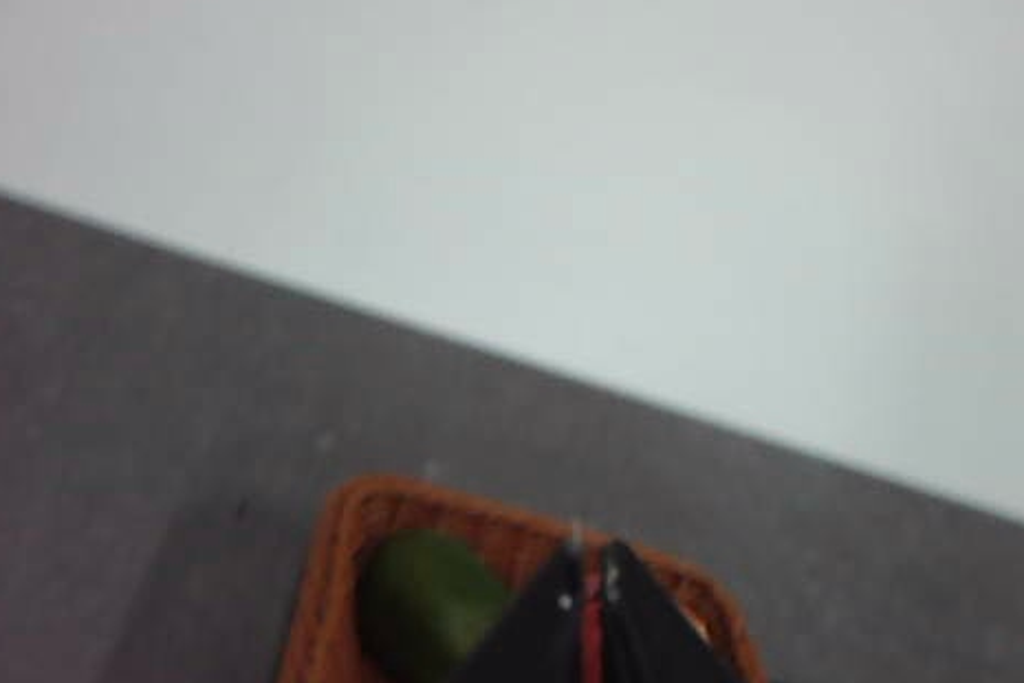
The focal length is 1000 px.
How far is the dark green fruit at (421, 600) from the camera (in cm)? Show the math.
Real span ≈ 5.8 cm
Edge pixels: (367, 655), (471, 551)
Apparent span = √((471 − 367)² + (655 − 551)²) = 147 px
Depth = focal length × real span / apparent span = 1000 × 5.8 / 147 = 39.5 cm
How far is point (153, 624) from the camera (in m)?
0.408
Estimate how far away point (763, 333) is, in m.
0.812
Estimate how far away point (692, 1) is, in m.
0.694
